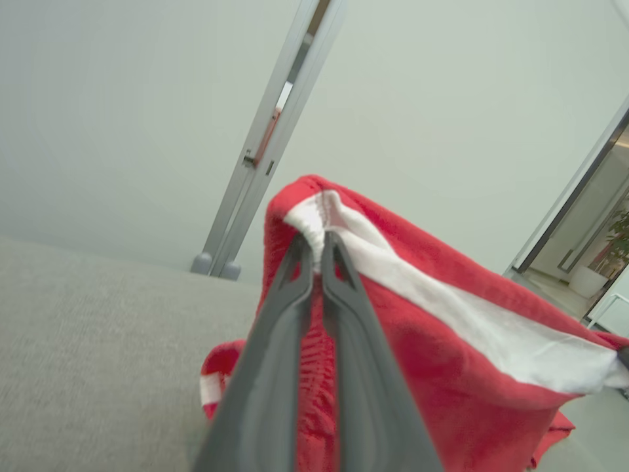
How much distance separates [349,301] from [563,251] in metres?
4.885

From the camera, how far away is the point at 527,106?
32.81 inches

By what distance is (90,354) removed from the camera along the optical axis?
256mm

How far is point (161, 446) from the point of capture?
222 millimetres

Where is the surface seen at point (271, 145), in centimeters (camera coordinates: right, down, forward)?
(-8.9, -19.1, 66.4)

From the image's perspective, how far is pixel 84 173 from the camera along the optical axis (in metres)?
0.574

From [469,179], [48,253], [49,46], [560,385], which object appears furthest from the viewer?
[469,179]

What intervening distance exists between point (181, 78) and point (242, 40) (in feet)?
0.431

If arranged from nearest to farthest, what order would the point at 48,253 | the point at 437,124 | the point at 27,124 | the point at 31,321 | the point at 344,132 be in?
the point at 31,321, the point at 48,253, the point at 27,124, the point at 344,132, the point at 437,124

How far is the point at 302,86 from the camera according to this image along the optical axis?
0.628m

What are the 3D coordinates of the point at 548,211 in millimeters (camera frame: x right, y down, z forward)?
(767, -81, 1048)

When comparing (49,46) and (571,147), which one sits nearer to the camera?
(49,46)

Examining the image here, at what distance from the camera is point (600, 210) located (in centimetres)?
367.5

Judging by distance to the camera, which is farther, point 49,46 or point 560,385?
point 49,46

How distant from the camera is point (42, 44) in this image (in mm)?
467

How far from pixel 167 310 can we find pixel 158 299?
0.065 ft

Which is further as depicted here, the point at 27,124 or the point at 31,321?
the point at 27,124

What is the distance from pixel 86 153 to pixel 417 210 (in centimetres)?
76.8

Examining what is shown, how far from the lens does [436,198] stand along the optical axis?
879mm

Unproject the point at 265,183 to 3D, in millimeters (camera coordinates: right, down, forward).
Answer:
(-107, -116, 701)

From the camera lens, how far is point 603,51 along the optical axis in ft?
2.735

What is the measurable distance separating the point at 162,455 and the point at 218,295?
207mm

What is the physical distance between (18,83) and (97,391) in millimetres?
543
